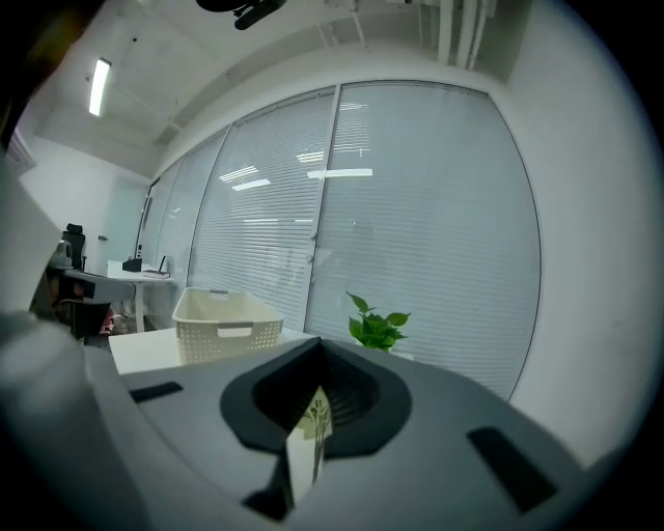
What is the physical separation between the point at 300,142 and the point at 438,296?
1067mm

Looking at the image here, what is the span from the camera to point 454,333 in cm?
47.8

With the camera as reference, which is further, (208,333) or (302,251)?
(302,251)

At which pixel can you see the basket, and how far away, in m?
[228,324], 0.273 m

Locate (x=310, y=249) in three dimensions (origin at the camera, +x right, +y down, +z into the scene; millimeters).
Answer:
(-59, -69, 691)

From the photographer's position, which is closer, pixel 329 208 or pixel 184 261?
pixel 329 208

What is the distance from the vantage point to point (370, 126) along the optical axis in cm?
66.4

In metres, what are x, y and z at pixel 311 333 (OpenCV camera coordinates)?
(-0.054, 0.305, 0.664)

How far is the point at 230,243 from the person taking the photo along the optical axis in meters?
0.89

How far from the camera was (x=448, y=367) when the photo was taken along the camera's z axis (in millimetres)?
465

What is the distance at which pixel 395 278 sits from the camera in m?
0.58

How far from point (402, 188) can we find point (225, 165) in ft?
4.32

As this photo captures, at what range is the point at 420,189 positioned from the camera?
569 millimetres

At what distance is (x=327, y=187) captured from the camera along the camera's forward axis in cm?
70.9

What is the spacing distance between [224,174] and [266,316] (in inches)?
47.24

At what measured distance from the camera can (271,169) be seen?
33.26 inches

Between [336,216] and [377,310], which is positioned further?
[336,216]

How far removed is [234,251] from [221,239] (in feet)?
0.60
